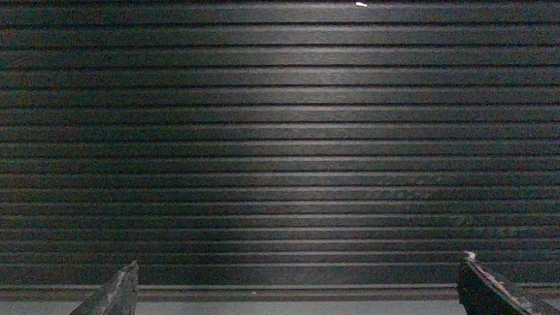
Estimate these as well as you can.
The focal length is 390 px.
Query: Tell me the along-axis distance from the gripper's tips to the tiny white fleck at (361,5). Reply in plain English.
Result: Projected onto the approach axis, the distance from the fingertips to the tiny white fleck at (361,5) comes to 37.4 cm.
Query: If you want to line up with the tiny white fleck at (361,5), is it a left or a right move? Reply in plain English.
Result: To line up with the tiny white fleck at (361,5), the gripper must shift right.
